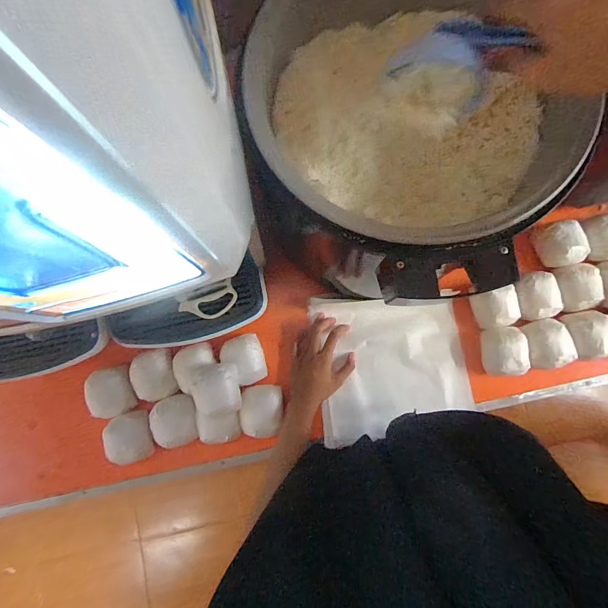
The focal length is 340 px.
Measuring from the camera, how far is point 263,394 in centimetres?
58.3

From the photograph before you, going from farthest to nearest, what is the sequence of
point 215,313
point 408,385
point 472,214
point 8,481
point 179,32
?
point 8,481 → point 408,385 → point 215,313 → point 472,214 → point 179,32

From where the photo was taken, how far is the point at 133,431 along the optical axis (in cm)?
58.0

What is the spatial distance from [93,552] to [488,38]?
2.04m

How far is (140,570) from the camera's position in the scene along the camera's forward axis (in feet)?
4.78

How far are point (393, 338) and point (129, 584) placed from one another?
172.5cm

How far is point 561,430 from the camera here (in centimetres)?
148.5

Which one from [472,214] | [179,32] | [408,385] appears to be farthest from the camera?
[408,385]

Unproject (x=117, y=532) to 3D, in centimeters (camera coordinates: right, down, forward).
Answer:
(-77.0, 94.7, 142.0)

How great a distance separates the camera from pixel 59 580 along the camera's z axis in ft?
4.78

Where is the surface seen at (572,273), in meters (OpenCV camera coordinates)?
(0.469, -0.053, 0.599)

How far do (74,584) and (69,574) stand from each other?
5.0cm

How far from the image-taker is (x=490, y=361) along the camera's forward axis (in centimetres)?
59.2

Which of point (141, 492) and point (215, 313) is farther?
point (141, 492)

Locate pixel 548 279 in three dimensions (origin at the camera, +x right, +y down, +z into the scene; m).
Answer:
(0.425, -0.043, 0.595)

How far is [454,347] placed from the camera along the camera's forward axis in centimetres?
62.2

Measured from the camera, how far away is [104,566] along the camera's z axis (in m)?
1.46

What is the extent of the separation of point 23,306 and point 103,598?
1947 mm

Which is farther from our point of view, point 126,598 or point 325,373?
point 126,598

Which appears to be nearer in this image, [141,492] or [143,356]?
[143,356]

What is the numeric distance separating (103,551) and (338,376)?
156.4cm

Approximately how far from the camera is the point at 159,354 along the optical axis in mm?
589

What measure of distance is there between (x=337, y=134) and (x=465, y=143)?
170 mm
